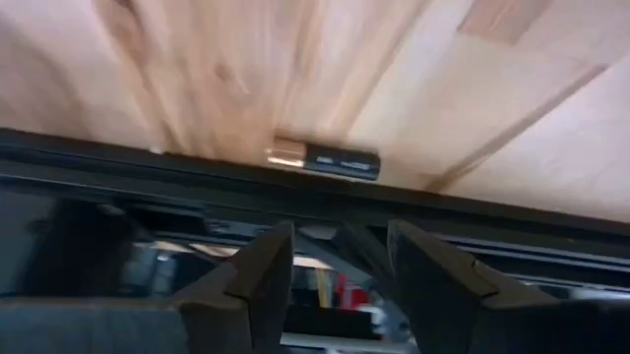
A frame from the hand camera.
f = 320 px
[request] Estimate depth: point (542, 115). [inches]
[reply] ~4.2 inches
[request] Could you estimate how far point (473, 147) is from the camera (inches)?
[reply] ~4.9 inches
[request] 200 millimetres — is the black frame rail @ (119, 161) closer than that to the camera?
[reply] yes
